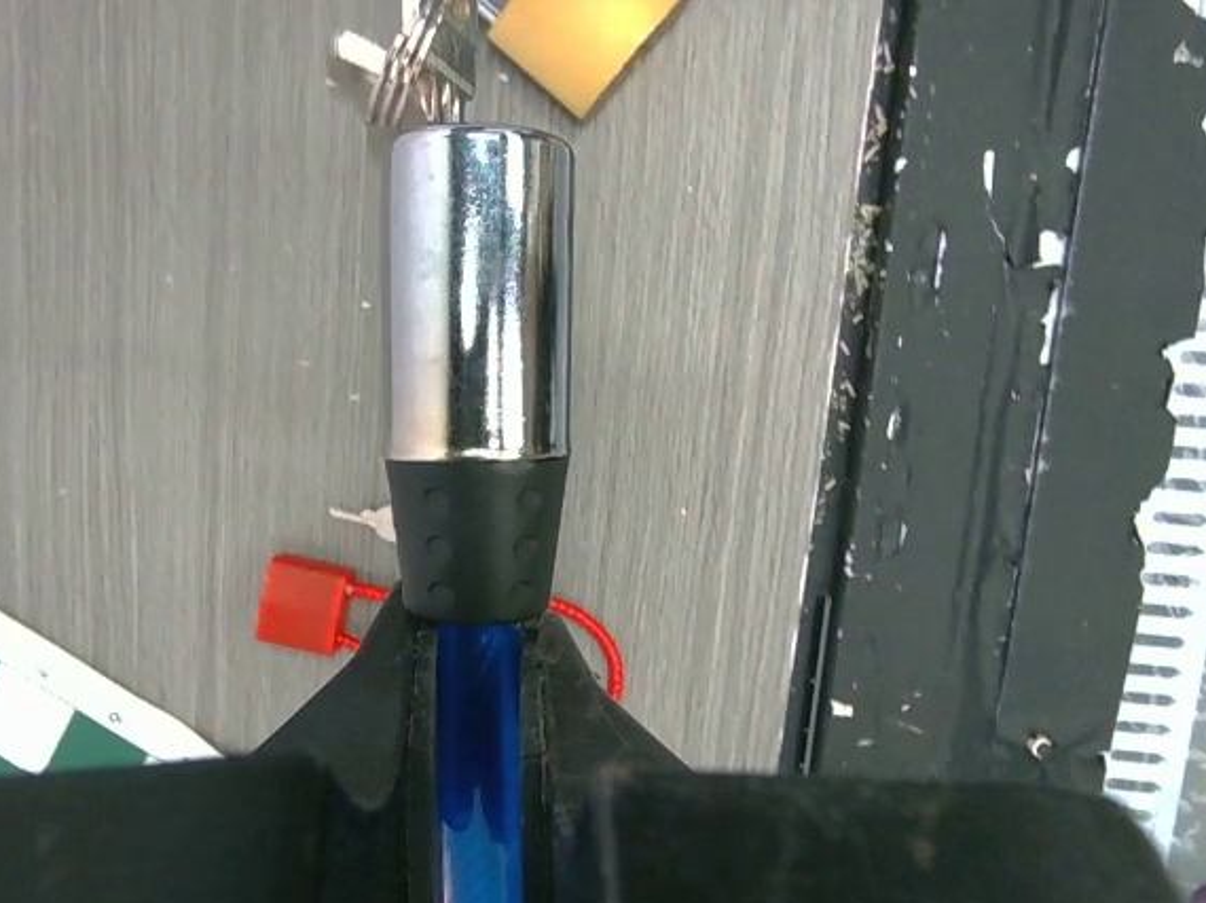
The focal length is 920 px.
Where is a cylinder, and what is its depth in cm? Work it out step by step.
Position in the image: (477, 178)
Opposite edges: (479, 125), (479, 459)
Size in pixels = 459 - 125 = 334 px
Physical size: about 3.7 cm
Depth = focal length * physical size / size in pixels = 920 * 3.7 / 334 = 10.2 cm
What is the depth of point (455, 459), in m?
0.107
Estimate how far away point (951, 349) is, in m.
0.319
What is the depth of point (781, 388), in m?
0.329
